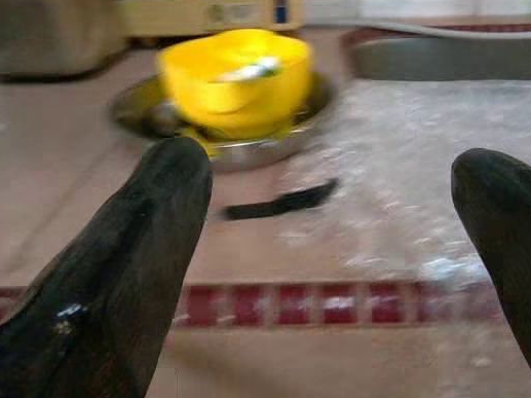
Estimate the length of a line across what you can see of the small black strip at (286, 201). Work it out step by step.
Actual size ≈ 6.3 cm
Endpoints: (225, 219), (337, 188)
Apparent size = √((337 − 225)² + (219 − 188)²) = 116 px
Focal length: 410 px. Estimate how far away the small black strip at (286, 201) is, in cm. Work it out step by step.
Distance from the camera = focal length × actual size / apparent size = 410 × 6.3 / 116 = 22.3 cm
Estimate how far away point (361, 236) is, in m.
0.191
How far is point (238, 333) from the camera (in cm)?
17.7
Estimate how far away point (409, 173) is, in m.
0.220
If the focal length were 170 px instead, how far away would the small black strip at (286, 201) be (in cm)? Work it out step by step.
Distance from the camera = focal length × actual size / apparent size = 170 × 6.3 / 116 = 9.2 cm
